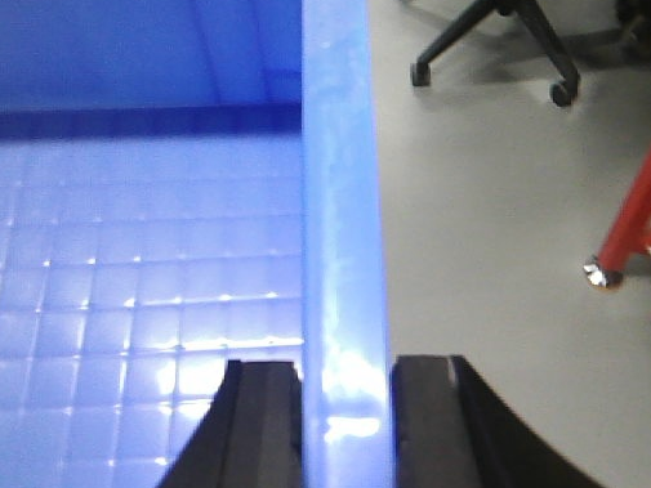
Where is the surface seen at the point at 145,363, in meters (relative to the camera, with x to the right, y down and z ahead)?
(-0.074, 0.049, 0.267)

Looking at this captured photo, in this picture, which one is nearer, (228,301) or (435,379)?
(435,379)

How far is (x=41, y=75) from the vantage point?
0.312 m

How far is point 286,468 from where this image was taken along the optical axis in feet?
0.291

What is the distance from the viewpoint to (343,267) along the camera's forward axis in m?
0.126

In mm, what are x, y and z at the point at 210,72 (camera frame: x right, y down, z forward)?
(-54, -81, 301)

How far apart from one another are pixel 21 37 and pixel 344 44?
197mm

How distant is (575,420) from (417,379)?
1.216 metres

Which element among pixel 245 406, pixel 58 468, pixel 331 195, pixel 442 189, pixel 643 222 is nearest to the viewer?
pixel 245 406

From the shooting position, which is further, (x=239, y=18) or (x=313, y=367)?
(x=239, y=18)

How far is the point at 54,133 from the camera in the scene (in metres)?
0.311

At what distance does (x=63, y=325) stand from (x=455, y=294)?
3.780ft

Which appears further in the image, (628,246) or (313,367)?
(628,246)

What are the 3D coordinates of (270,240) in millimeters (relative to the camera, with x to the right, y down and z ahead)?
(-27, -2, 315)

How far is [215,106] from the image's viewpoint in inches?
12.20

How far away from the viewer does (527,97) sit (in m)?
1.628

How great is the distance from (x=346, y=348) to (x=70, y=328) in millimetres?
197

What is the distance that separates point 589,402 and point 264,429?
1255 millimetres

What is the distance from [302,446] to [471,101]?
1.639m

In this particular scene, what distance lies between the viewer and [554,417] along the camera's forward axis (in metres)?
1.205

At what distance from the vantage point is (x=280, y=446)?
0.303 feet

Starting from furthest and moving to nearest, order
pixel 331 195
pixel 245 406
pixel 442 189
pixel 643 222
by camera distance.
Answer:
pixel 442 189
pixel 643 222
pixel 331 195
pixel 245 406

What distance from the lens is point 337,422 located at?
0.111 m
